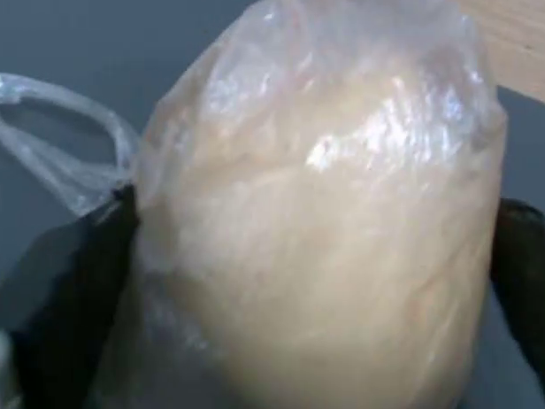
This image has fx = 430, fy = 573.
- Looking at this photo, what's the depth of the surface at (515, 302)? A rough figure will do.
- 0.11 m
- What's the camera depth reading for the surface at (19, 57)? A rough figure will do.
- 0.14 m
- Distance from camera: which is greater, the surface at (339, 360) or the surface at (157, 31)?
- the surface at (157, 31)
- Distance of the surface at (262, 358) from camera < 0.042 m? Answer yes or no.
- no
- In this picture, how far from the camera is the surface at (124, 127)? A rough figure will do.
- 0.13 m
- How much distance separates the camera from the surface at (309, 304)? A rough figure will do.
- 0.09 m
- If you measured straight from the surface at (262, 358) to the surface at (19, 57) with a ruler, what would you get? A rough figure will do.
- 0.11 m
